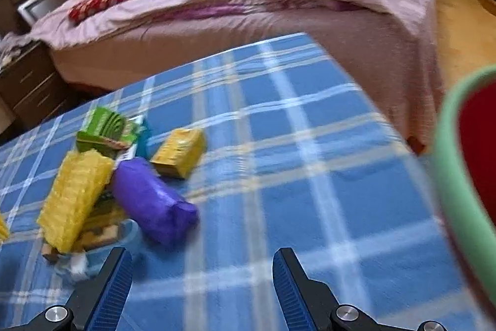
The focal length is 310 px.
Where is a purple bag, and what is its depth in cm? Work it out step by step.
Location: (155, 199)
Edge pixels: (134, 221), (167, 185)
Apparent size = sqrt((167 - 134)^2 + (221 - 185)^2) = 49 px
Physical size: about 3.2 cm
Depth = focal length * physical size / apparent size = 310 * 3.2 / 49 = 20.2 cm
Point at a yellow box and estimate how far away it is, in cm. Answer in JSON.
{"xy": [179, 145], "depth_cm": 23.9}
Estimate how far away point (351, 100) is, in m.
0.232
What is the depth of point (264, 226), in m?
0.181
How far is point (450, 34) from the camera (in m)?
1.178
